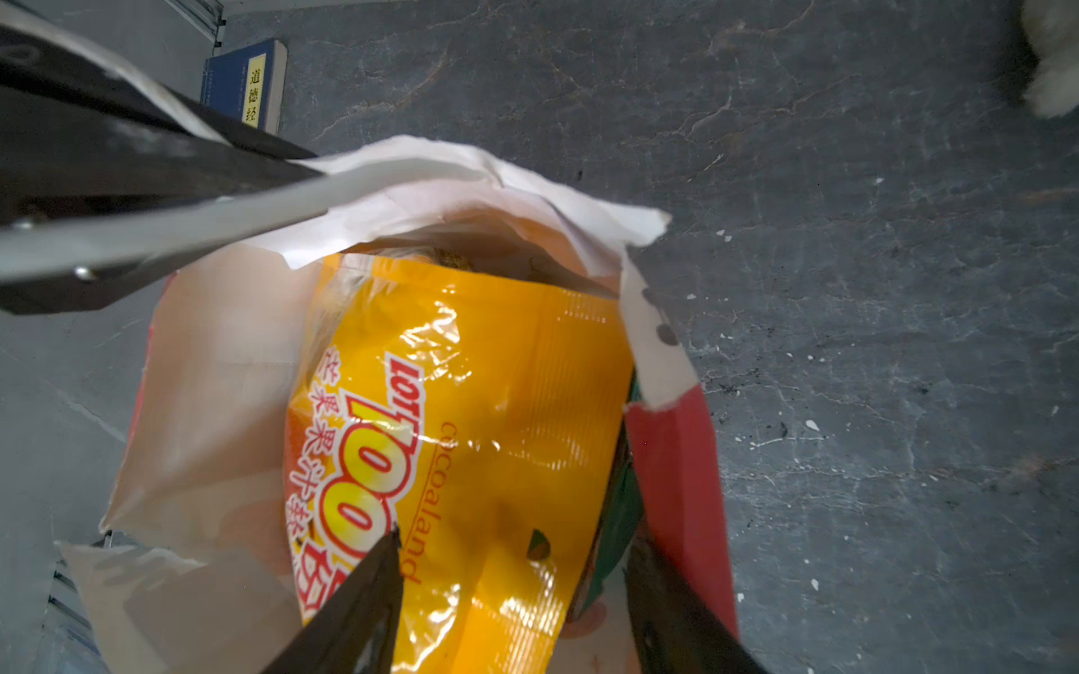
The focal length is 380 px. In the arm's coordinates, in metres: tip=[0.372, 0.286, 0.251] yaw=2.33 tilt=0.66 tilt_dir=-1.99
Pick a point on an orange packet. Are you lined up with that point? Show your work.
Orange packet: at (467, 380)
Where the gripper would land if lowered straight down: (523, 536)
Gap right in the image ≈ -0.015 m
Gap up in the image ≈ 0.041 m
Image right, in the arm's axes = (cos(yaw), sin(yaw)) = (cos(2.33), sin(2.33)) = (-0.688, 0.725)
Image up, in the arm's axes = (-sin(yaw), cos(yaw)) = (-0.725, -0.688)
Move = gap right × image right + gap up × image up = -0.015 × (-0.688, 0.725) + 0.041 × (-0.725, -0.688) = (-0.019, -0.039) m
New position = tip + move = (0.372, 0.286) + (-0.019, -0.039) = (0.353, 0.247) m
Distance to move = √((-0.019)² + (-0.039)²) = 0.043 m
Lined up (within 0.02 m)? 0.043 ≥ 0.02, so no
